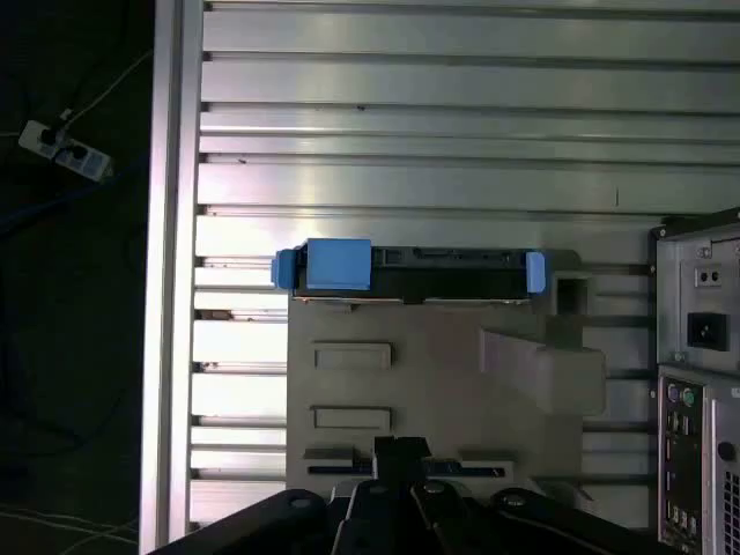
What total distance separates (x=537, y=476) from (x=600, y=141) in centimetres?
25.9

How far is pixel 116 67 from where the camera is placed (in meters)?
1.18

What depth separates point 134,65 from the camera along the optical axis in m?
1.18

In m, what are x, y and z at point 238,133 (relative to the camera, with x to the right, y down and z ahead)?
(-0.100, -0.116, 0.355)

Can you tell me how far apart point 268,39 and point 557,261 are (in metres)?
0.28

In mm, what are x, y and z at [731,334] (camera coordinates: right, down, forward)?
(231, 33, 288)

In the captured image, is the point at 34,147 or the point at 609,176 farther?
the point at 34,147

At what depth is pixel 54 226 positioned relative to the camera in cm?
116.0

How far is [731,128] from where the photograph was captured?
0.35 metres

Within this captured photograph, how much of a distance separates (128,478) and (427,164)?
1.18 metres

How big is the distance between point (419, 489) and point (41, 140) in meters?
1.40

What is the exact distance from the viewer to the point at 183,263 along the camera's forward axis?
34.9cm

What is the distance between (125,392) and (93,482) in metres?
0.24

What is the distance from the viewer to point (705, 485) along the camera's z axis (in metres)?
0.29

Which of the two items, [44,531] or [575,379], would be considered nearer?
[575,379]

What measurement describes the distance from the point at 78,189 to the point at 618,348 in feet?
4.19

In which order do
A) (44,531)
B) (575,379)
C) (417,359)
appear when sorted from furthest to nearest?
(44,531) > (417,359) > (575,379)

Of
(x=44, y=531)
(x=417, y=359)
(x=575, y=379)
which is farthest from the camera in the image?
(x=44, y=531)

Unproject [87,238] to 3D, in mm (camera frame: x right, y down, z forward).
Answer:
(-714, -112, 1160)

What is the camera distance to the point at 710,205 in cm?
35.1

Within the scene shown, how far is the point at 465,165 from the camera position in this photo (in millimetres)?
353

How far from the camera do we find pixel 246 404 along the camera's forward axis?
1.135ft
